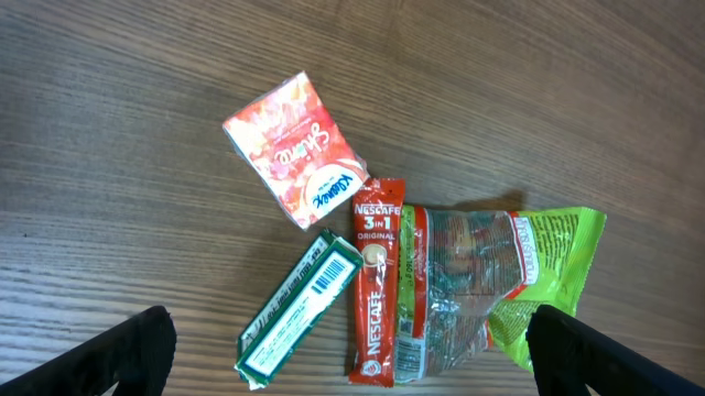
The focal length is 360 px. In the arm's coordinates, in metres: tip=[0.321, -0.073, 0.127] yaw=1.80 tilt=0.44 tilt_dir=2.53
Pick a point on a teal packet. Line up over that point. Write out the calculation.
Teal packet: at (316, 281)
Spot straight below the gripper: (279, 215)
Offset right in the image ~ 0.017 m
Offset up in the image ~ -0.034 m
Image right, in the arm's axes = (cos(yaw), sin(yaw)) = (cos(1.80), sin(1.80)) = (-0.227, 0.974)
Image up, in the arm's axes = (-sin(yaw), cos(yaw)) = (-0.974, -0.227)
Move = offset right * image right + offset up * image up = 0.017 * (-0.227, 0.974) + (-0.034) * (-0.974, -0.227) = (0.029, 0.024) m
Goal = tip + move = (0.321, -0.073) + (0.029, 0.024) = (0.350, -0.049) m
Length of the move = sqrt(0.029**2 + 0.024**2) = 0.038 m
Already lined up (within 0.02 m)? 0.038 >= 0.02, so no
